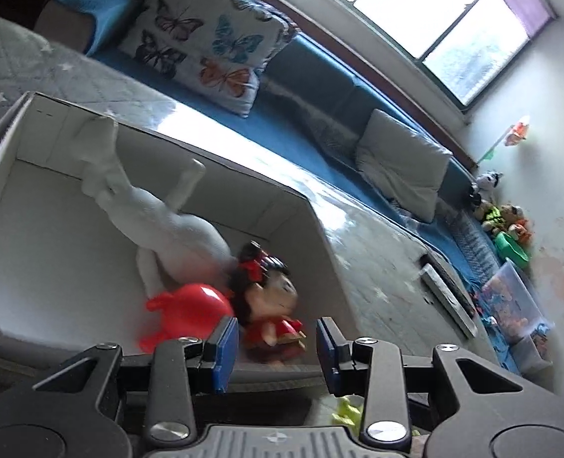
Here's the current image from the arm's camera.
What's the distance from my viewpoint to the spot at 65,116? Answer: Approximately 23.4 cm.
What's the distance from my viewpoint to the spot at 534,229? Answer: Approximately 197.2 cm.
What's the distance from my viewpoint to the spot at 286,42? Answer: Approximately 154.6 cm.
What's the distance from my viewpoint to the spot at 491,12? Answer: Approximately 227.6 cm.
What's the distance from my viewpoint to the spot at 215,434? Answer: Approximately 6.1 cm.
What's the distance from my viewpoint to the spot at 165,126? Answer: Approximately 43.7 cm.
